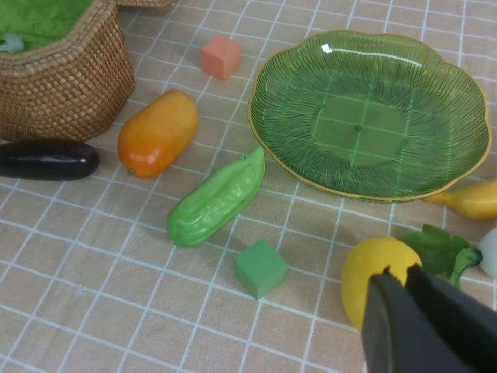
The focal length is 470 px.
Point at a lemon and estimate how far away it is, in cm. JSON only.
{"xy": [382, 252], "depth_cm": 38.3}
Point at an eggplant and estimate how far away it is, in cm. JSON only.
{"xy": [43, 159], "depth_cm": 47.9}
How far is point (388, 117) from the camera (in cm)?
54.4
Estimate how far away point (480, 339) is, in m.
0.082
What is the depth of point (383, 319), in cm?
9.0
